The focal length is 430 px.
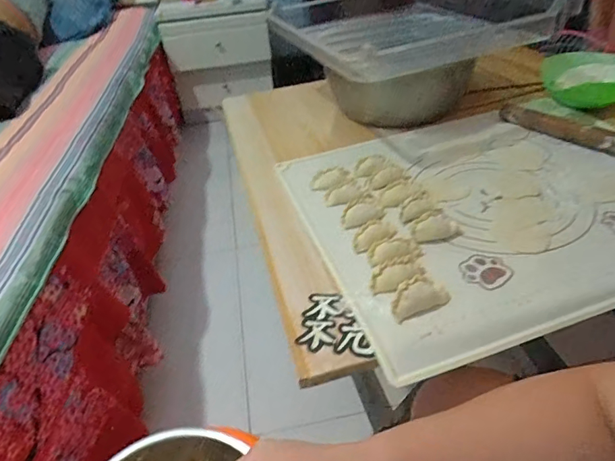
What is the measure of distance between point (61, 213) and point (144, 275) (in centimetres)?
30.9

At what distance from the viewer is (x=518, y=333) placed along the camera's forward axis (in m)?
0.392

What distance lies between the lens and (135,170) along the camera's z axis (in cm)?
126.3

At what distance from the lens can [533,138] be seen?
0.651 meters

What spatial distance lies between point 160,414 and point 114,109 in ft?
2.992

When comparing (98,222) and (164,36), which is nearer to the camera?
(98,222)

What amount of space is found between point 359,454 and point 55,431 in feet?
1.613

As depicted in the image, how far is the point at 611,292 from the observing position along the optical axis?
0.422 m

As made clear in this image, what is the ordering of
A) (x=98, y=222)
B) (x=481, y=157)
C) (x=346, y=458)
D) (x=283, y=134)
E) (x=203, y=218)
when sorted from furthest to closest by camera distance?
(x=203, y=218) → (x=98, y=222) → (x=283, y=134) → (x=481, y=157) → (x=346, y=458)

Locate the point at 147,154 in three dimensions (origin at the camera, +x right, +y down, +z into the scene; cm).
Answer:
(-48.7, -23.1, 132.0)

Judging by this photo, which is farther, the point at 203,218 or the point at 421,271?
the point at 203,218

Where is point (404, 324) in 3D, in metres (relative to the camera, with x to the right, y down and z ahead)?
(0.090, 0.088, 0.405)

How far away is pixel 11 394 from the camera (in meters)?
0.536

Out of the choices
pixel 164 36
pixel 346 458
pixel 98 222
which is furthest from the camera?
pixel 164 36

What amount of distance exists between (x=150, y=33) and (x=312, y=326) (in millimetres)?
1680

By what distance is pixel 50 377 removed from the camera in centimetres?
61.4

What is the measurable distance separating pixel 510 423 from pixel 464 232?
0.231 m

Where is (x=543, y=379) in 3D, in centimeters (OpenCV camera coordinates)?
(18.6, 11.8, 34.3)

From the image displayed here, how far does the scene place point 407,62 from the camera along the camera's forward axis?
0.591 metres

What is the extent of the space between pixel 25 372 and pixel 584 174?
2.549ft

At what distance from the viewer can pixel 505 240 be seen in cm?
48.3

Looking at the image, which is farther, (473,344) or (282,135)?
(282,135)

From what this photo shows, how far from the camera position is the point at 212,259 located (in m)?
1.464
